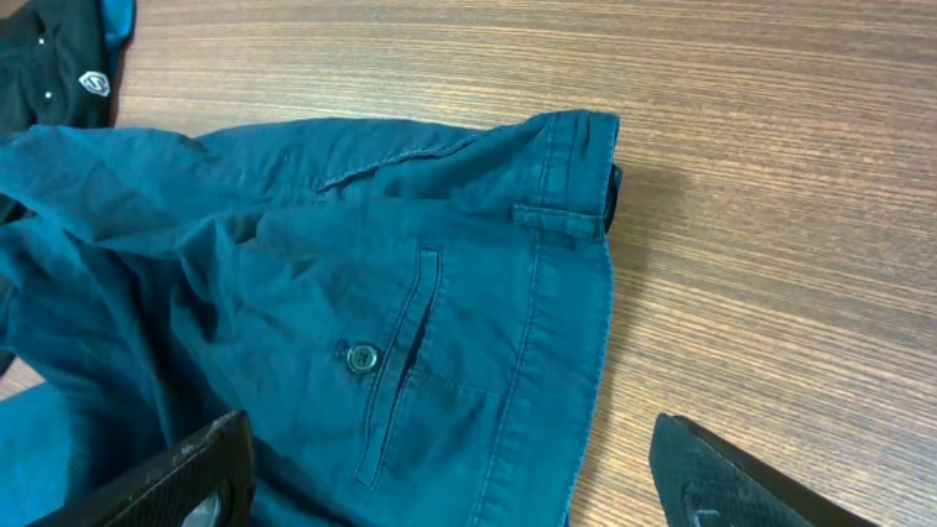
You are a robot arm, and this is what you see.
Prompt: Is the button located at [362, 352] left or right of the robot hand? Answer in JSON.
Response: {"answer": "left"}

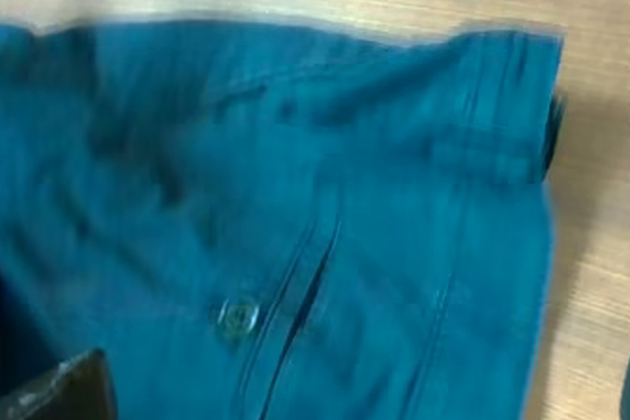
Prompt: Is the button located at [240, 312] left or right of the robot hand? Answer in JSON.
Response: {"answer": "left"}

